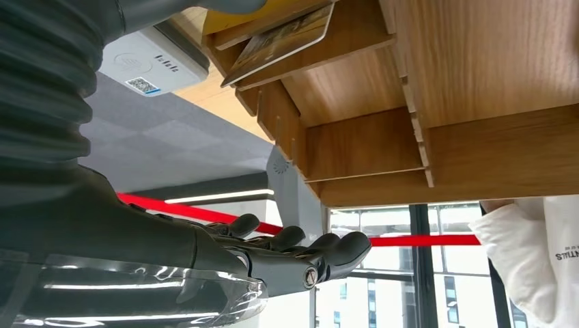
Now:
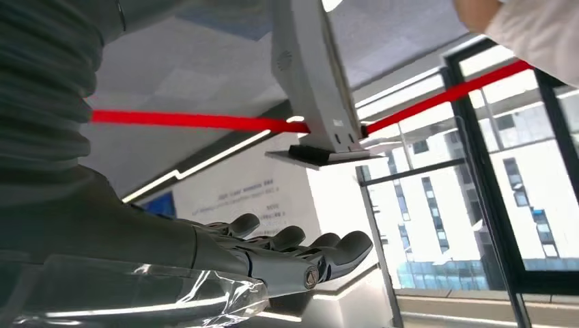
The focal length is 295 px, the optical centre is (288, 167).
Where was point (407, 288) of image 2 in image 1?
out of view
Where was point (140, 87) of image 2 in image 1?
[132, 124]
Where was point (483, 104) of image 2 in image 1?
[437, 230]
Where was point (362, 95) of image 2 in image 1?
hidden
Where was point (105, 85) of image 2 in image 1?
[98, 112]
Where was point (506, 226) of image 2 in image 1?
out of view
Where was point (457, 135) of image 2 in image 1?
[410, 253]
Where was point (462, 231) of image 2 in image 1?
out of view
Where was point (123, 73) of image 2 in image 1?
[122, 109]
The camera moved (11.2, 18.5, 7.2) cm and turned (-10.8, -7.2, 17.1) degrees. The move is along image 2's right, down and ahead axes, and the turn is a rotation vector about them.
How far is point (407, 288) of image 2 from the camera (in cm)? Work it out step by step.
Match in image 1: out of view, so can't triangulate
Estimated depth: about 382.3 cm
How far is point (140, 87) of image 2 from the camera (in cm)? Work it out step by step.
Match in image 1: (132, 124)
Lens distortion: small
Without the rotation = (132, 124) rotated by (10.8, 7.2, -17.1) degrees = (159, 112)
Shift in y = 112 - 87 = 25 px
Pixels from centre = 112 - 167 = -55 px
Depth = (focal length * move down - pixels from centre * move ahead) / shift = (295 * 18.5 - (-55) * 7.2) / 25 = (5457.5 - (-396)) / 25 = 5853.5 / 25 = 234.1 cm
